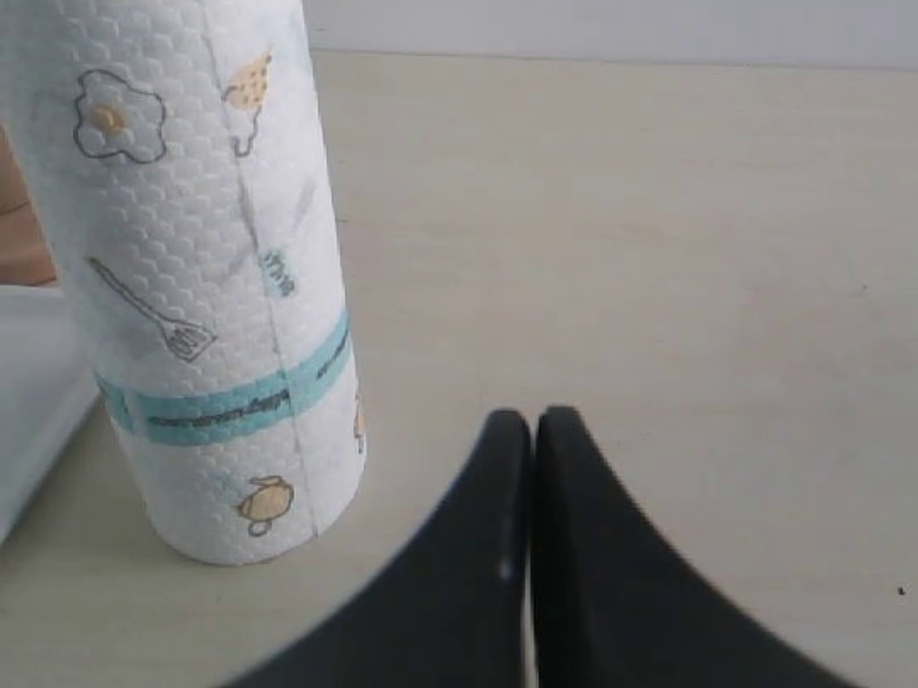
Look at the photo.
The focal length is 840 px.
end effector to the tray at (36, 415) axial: 203 mm
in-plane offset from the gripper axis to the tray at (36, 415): left: 205 mm, then down: 115 mm
